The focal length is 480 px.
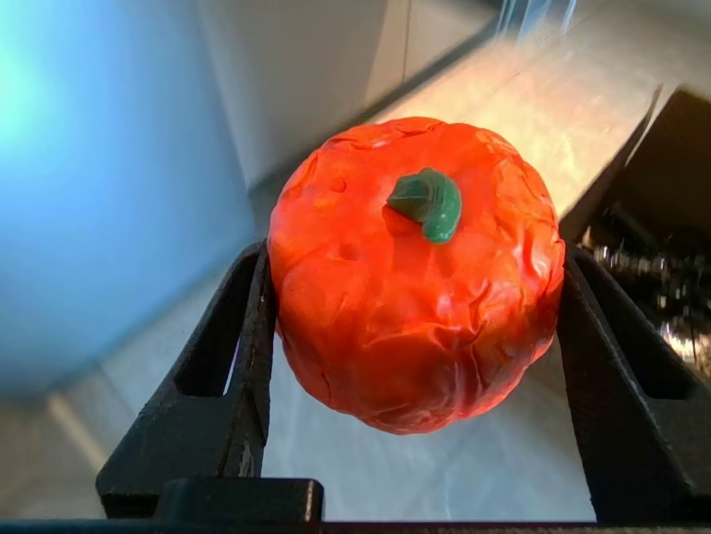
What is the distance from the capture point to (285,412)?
100.9 centimetres

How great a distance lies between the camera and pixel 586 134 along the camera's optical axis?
155.2 centimetres

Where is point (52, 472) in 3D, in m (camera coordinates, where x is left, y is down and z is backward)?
(0.597, 0.406, -0.959)

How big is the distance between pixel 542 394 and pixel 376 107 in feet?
2.853

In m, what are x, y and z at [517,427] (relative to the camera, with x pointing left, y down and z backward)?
(-0.332, 0.330, -0.969)

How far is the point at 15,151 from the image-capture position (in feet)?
2.172

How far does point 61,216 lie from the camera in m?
0.761

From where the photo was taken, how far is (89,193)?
2.548 feet

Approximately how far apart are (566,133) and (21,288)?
5.024 ft

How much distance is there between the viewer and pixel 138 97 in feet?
2.464

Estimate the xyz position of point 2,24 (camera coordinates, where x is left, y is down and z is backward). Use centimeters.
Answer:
(41.7, -28.6, -57.9)

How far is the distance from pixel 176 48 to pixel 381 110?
2.410 feet

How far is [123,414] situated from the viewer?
3.327 ft

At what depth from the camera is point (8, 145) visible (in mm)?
654

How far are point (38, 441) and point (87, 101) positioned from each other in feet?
2.331

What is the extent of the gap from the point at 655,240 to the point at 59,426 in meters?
1.360

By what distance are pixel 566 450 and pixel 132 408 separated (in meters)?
0.893

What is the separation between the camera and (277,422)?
3.259 feet
